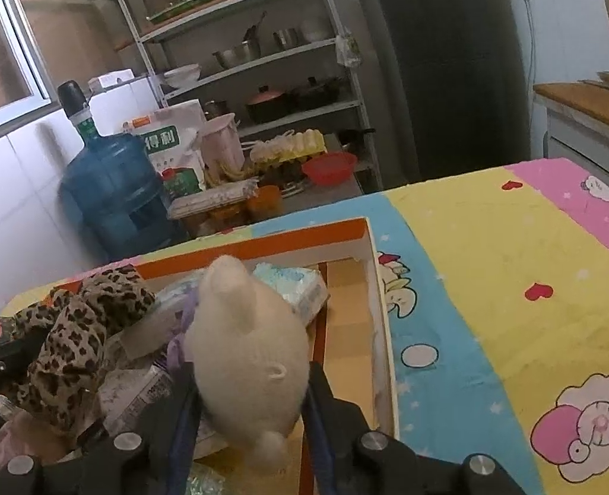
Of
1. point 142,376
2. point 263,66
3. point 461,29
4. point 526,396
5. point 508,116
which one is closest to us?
point 526,396

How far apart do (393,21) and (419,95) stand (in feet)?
1.250

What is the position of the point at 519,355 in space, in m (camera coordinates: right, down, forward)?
(0.112, 0.051, 0.156)

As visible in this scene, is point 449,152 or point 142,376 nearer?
point 142,376

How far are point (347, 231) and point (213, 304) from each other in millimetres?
162

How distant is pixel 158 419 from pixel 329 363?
11.6 cm

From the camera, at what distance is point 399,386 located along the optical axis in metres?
0.164

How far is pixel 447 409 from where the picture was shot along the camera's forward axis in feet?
0.475

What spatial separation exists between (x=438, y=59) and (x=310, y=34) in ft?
2.432

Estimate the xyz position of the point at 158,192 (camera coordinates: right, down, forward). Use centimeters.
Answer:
(-41.6, -16.4, 98.3)

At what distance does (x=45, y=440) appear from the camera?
0.137 meters

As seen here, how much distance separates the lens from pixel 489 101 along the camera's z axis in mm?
1622

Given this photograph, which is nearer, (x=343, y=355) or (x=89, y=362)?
(x=89, y=362)

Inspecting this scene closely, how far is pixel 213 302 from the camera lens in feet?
0.309

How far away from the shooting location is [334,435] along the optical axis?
0.082 m

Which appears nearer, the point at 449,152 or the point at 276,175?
the point at 276,175

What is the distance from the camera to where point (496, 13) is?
1375 mm

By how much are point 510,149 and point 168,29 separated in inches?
76.04

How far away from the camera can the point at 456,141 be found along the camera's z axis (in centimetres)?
172.4

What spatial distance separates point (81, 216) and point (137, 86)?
91.5 centimetres

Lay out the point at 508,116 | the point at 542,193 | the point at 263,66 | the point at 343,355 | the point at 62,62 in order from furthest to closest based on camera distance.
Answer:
the point at 263,66, the point at 508,116, the point at 62,62, the point at 542,193, the point at 343,355

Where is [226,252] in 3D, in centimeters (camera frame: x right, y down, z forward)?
(-5.7, 0.4, 26.2)

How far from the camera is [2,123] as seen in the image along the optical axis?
29.39 inches
